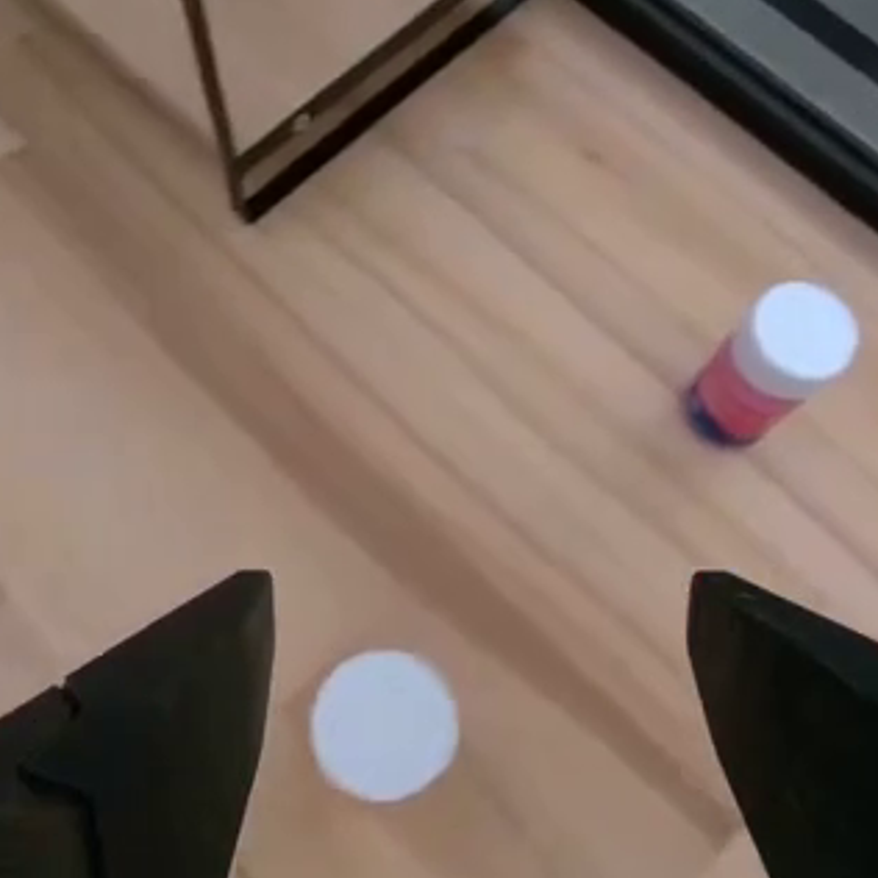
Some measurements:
**Question:** If the wrist camera were rolled a half turn about its viewing axis before the shot, which side of the pink bottle seen at [787, 351] would the white cap seen at [387, 709] appear on, right or left?
Options: right | left
**Answer:** right

**Question:** Cutting a strip off one side of this photo to lose the pink bottle seen at [787, 351] but keep the white cap seen at [387, 709], which side should I cut, right or left?
Options: right | left
**Answer:** right

**Question:** In a top-to-bottom list of what's in the photo, would the white cap seen at [387, 709] be placed ahead of the pink bottle seen at [787, 351]?
Options: yes | no
**Answer:** no

